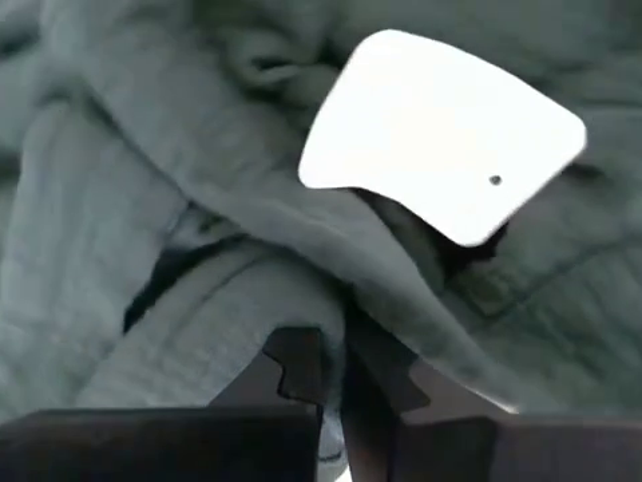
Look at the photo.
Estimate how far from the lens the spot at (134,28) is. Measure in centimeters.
11.4 centimeters

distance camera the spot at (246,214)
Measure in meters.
0.108 meters

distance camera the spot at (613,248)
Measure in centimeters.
12.8 centimeters

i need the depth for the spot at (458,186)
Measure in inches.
4.5 inches

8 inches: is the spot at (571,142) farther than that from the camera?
no

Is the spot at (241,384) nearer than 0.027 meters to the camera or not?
no

